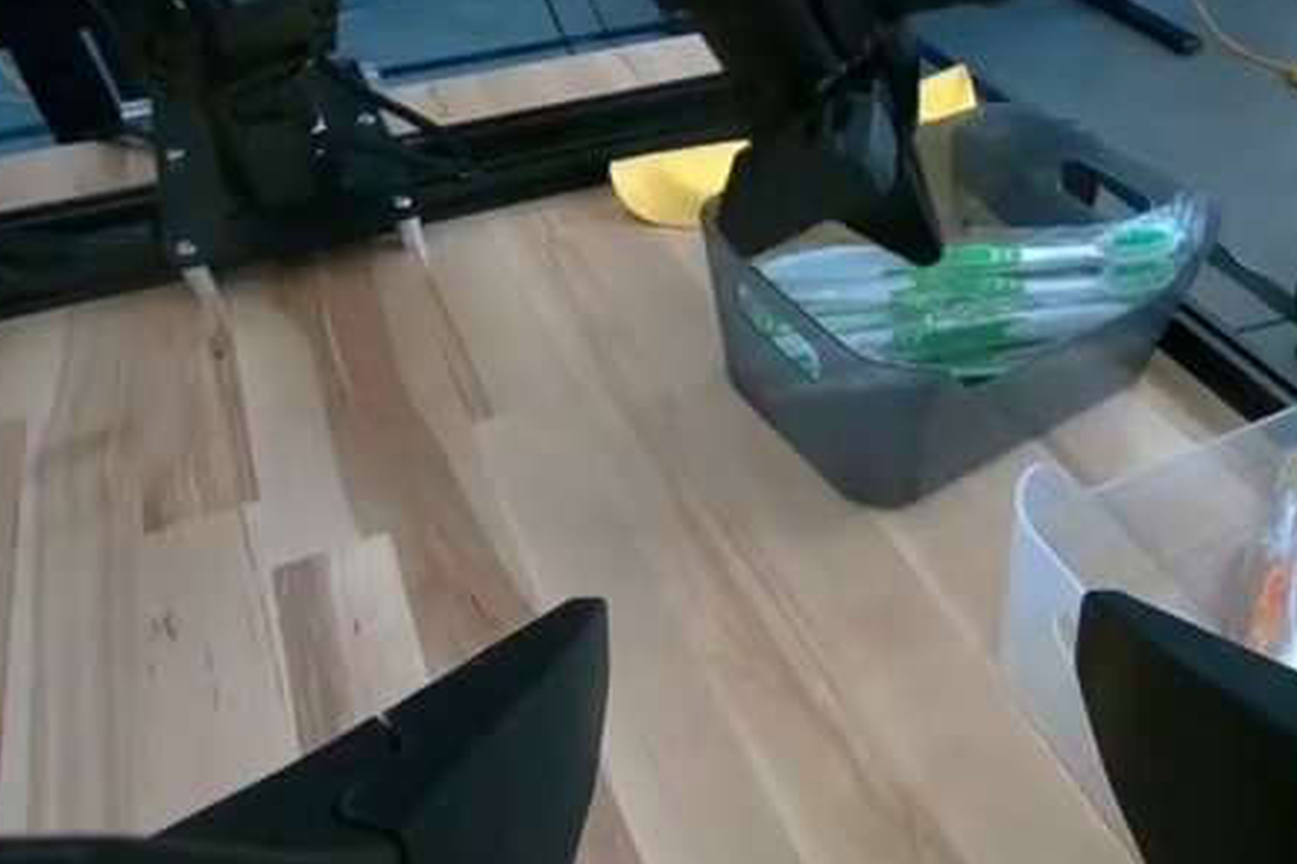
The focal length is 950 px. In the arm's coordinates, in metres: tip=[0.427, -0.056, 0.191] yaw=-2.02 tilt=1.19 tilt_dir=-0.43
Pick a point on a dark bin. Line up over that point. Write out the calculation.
Dark bin: at (891, 426)
Where the gripper would land: below the picture
Offset right in the picture ≈ 0.028 m
Offset up in the picture ≈ 0.198 m
Picture right, in the arm's axes = (cos(yaw), sin(yaw)) = (cos(-2.02), sin(-2.02)) = (-0.434, -0.901)
Picture up, in the arm's axes = (-sin(yaw), cos(yaw)) = (0.901, -0.434)
Move = offset right × picture right + offset up × picture up = 0.028 × (-0.434, -0.901) + 0.198 × (0.901, -0.434) = (0.166, -0.111) m
Goal = tip + move = (0.427, -0.056) + (0.166, -0.111) = (0.593, -0.167) m
Distance to move = √(0.166² + (-0.111)²) = 0.200 m
Lined up before moving (within 0.02 m)? 0.200 ≥ 0.02, so no
